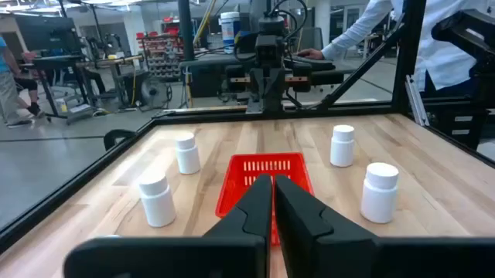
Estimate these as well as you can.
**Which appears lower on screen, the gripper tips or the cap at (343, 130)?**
The gripper tips are lower in the image.

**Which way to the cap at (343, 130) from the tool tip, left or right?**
Right, judging by the image.

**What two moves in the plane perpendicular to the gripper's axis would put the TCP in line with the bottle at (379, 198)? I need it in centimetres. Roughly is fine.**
Move 13 centimetres to the right and 9 centimetres down.

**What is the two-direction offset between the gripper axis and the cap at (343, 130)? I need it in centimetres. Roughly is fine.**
Aligning the claw with the cap at (343, 130) in the end effector's frame takes 12 centimetres to the right and 5 centimetres down.

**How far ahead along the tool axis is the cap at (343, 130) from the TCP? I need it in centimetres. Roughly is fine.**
24 centimetres or so.

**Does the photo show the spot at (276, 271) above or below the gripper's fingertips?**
The spot at (276, 271) appears below the gripper's fingertips in the photo.

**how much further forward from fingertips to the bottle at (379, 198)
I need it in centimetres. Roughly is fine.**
13 centimetres more.

